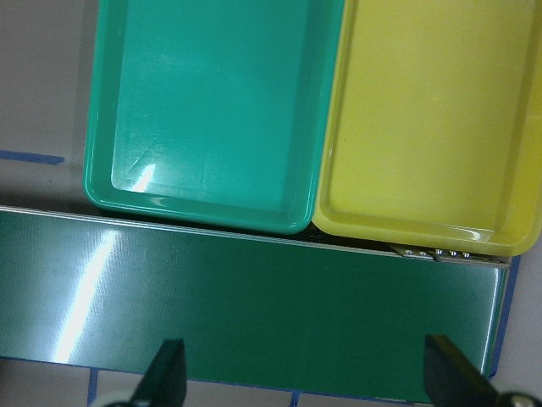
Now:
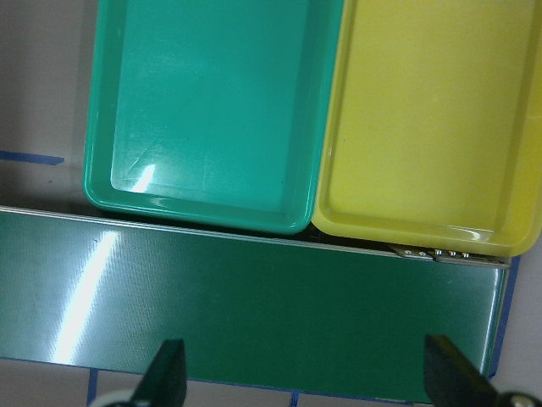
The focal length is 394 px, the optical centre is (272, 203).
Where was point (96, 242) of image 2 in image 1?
[96, 241]
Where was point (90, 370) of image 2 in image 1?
[90, 369]
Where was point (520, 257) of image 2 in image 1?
[520, 257]
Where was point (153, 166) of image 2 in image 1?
[154, 166]
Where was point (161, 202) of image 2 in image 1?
[161, 201]
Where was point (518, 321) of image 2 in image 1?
[519, 321]
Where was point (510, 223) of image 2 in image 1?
[510, 223]
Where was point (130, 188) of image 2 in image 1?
[131, 188]
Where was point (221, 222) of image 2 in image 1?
[221, 222]
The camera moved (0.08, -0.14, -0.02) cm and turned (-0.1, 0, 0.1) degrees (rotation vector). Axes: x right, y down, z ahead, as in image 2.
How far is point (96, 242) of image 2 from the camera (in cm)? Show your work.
Match in image 1: (96, 241)
Lens distortion: small
Without the rotation = (96, 241) rotated by (0.1, 0, -0.1) degrees = (96, 241)
Shift in y = 241 − 242 = -1 px, too small to triangulate
Depth ≈ 39.1 cm
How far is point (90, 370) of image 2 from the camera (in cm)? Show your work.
Match in image 1: (90, 369)
Lens distortion: small
Without the rotation = (90, 369) rotated by (0.1, 0, -0.1) degrees = (90, 369)
Shift in y = 369 − 370 = -1 px, too small to triangulate
Depth ≈ 47.1 cm
